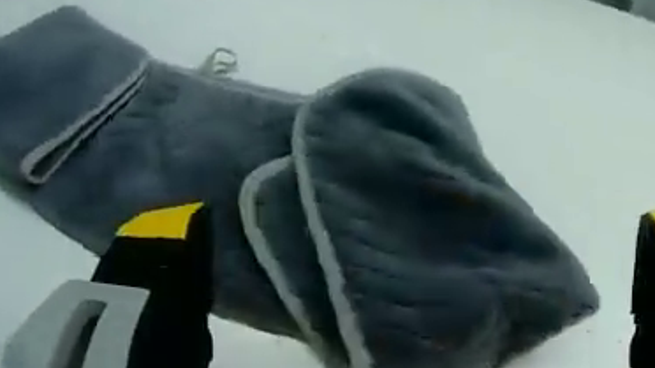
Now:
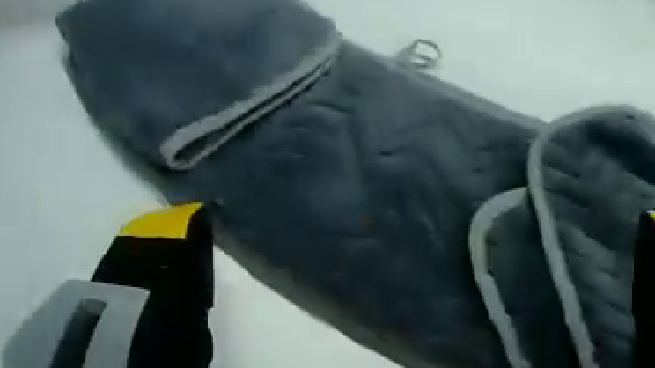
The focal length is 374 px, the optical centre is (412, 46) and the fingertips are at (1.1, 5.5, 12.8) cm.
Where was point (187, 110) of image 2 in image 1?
[36, 137]
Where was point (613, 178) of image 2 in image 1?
[364, 135]
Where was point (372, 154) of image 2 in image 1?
[170, 148]
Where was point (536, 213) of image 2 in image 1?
[296, 175]
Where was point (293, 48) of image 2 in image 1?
[112, 74]
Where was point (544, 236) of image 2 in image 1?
[302, 193]
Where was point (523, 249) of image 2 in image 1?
[289, 205]
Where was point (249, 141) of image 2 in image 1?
[84, 153]
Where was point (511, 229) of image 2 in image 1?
[278, 190]
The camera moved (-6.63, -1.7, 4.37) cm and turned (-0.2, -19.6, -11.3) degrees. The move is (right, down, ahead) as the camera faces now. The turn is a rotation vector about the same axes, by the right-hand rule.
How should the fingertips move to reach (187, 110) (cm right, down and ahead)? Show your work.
Match in image 1: (36, 137)
Lens distortion: too large to triangulate
Estimated depth ≈ 16.9 cm
Right of the camera ≈ -11.9 cm
Down from the camera ≈ 3.4 cm
Offset = (right, down, depth) - fingertips = (-11.9, 3.4, 16.9) - (1.1, 5.5, 12.8) = (-13.0, -2.1, 4.1) cm
Is that point where the fingertips would close? no
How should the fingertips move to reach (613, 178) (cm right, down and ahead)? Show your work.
Match in image 1: (364, 135)
Lens distortion: too large to triangulate
Estimated depth ≈ 15.6 cm
Right of the camera ≈ 9.9 cm
Down from the camera ≈ 6.5 cm
Offset = (right, down, depth) - fingertips = (9.9, 6.5, 15.6) - (1.1, 5.5, 12.8) = (8.8, 1.0, 2.8) cm
Is that point where the fingertips would close? no
